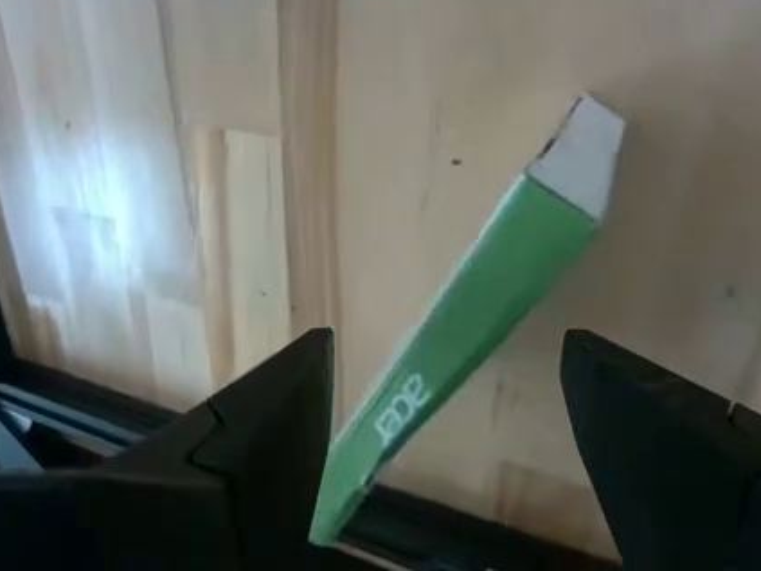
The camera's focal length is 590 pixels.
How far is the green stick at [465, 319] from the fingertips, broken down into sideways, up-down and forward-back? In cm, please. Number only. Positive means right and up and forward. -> (0.3, 0.6, 0.2)
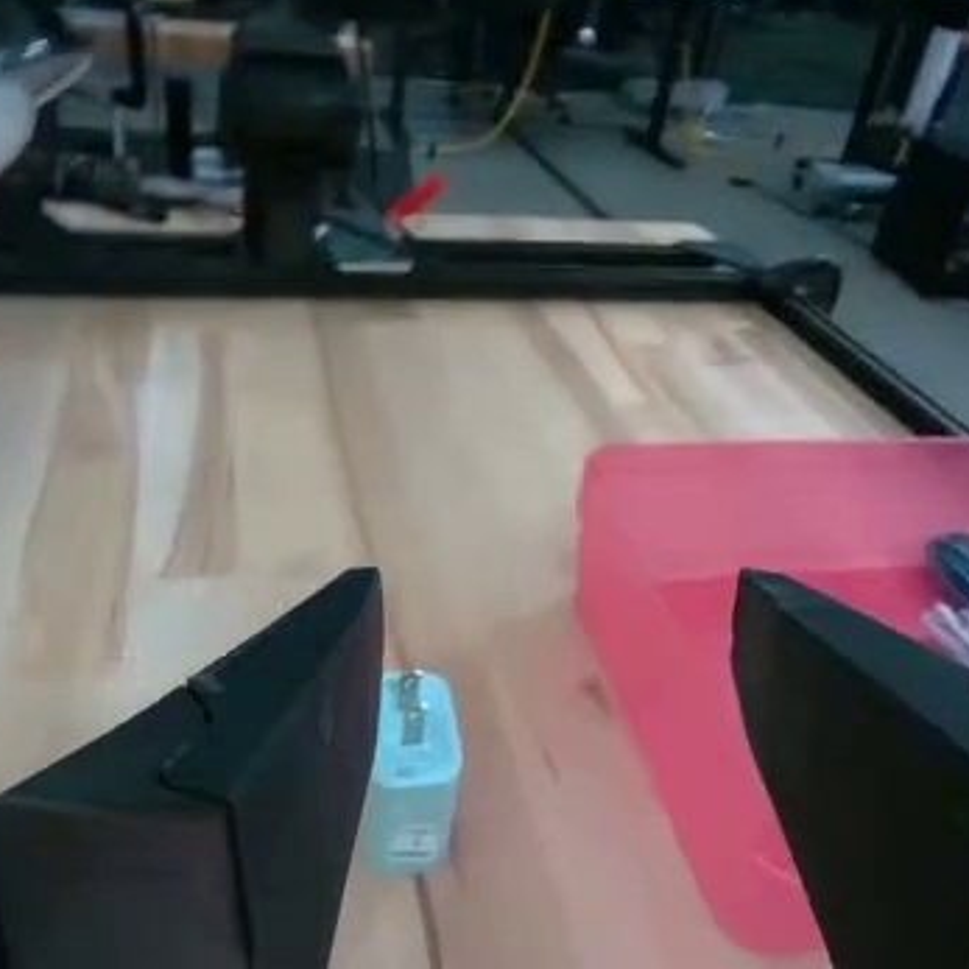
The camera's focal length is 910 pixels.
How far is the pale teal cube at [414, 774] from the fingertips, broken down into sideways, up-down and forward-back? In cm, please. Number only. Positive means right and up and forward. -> (-3.2, -11.8, 11.3)
